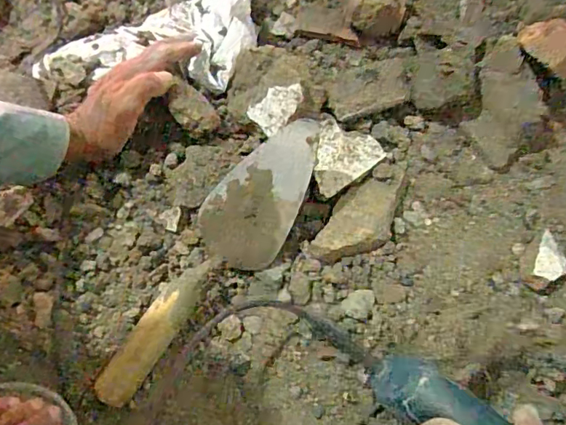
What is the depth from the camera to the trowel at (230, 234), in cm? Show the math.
Edge pixels: (298, 118), (127, 402)
Real size across the view ≈ 31.3 cm
Apparent size = √((298 - 127)² + (402 - 118)²) = 332 px
Focal length ≈ 500 px
Depth = focal length × real size / apparent size = 500 × 31.3 / 332 = 47.1 cm
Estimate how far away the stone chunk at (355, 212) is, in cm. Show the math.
Edge pixels: (309, 254), (403, 173)
Real size across the view ≈ 12.7 cm
Apparent size = √((403 - 309)² + (254 - 173)²) = 124 px
Depth = focal length × real size / apparent size = 500 × 12.7 / 124 = 51.2 cm
